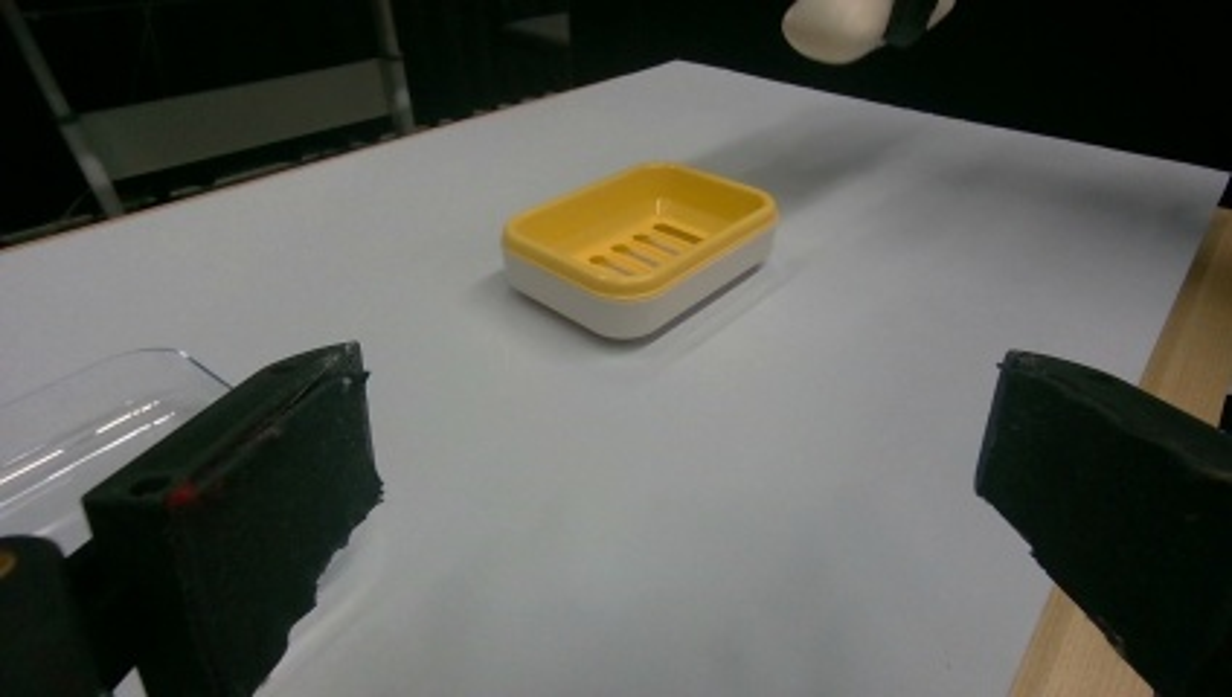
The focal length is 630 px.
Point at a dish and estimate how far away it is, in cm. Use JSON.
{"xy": [640, 245], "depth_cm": 34.2}
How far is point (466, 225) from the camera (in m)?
0.388
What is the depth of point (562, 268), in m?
0.277
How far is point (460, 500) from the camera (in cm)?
21.7
